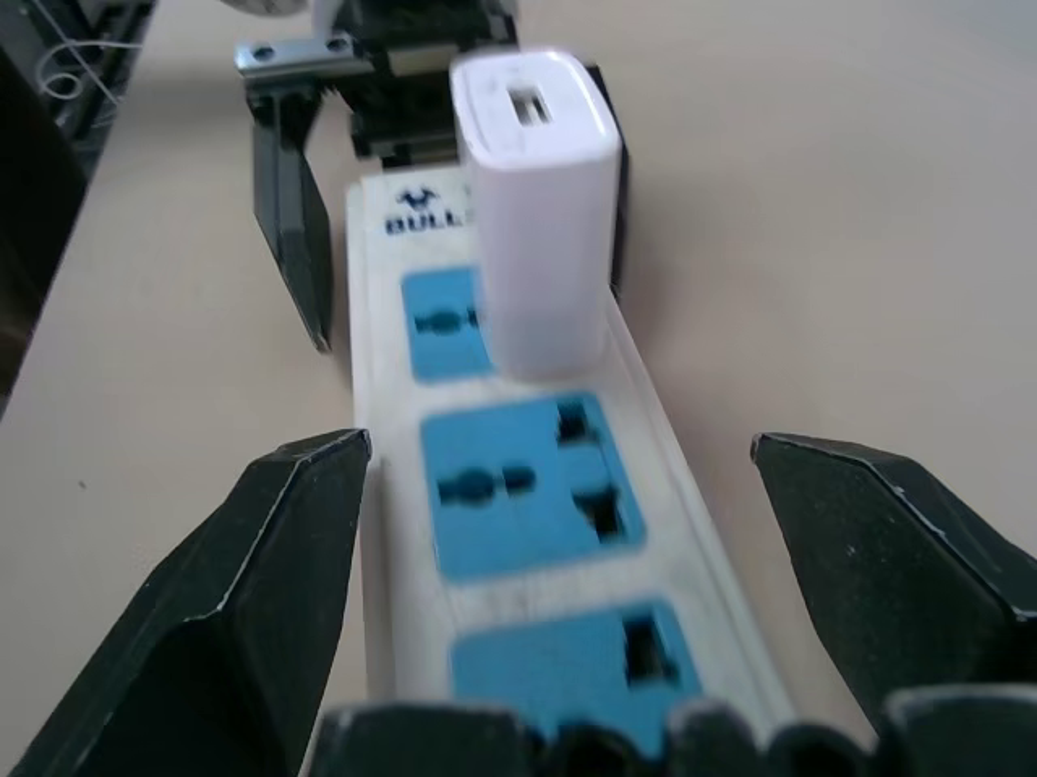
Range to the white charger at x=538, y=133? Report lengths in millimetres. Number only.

105

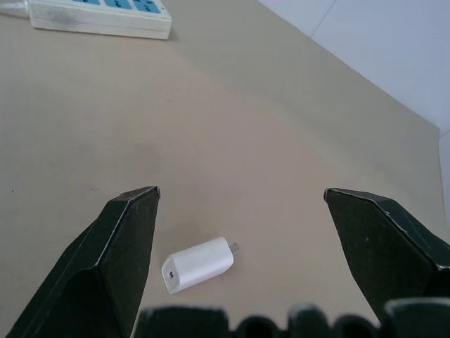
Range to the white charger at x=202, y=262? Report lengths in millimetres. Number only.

206

